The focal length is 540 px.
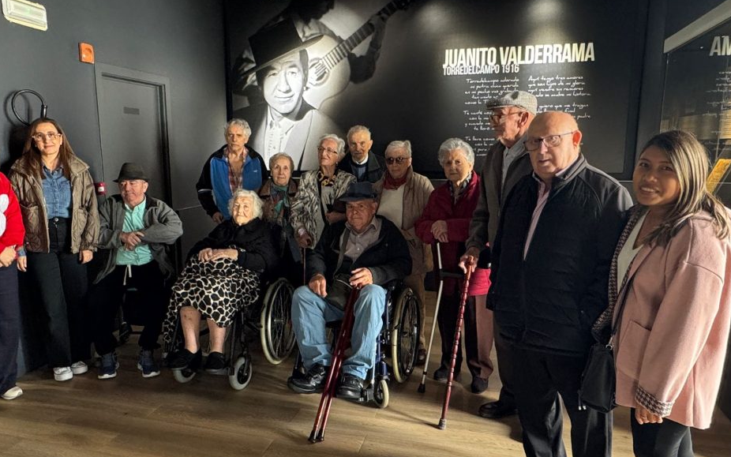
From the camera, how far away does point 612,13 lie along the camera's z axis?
4670mm

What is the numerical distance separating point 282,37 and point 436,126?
1.76m

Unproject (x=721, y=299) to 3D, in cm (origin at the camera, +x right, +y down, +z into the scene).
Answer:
(93, 19, 145)

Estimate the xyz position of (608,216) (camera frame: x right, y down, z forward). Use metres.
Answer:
(0.75, -0.04, 1.70)

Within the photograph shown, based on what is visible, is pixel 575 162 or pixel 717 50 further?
pixel 717 50

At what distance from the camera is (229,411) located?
279 cm

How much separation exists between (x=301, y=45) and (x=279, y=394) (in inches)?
140

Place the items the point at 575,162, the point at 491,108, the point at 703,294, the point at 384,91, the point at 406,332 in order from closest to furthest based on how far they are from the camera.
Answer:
the point at 703,294 < the point at 575,162 < the point at 491,108 < the point at 406,332 < the point at 384,91

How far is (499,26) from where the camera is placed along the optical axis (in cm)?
490

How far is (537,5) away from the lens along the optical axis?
4.80 m

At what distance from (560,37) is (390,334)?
3289mm

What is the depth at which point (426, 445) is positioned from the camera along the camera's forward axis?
2490 mm

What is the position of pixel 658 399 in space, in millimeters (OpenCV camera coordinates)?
(780, 457, 1455)

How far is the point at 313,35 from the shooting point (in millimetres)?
5252

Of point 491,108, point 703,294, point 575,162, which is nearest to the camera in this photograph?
point 703,294

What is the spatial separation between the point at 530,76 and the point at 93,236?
3.79 m

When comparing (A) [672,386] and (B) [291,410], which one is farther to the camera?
(B) [291,410]

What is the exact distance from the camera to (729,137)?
310 centimetres

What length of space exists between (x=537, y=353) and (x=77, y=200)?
2.64 metres

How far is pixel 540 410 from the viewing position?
6.64ft

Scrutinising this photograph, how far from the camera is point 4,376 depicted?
9.34 ft

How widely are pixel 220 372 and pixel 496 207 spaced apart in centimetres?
177
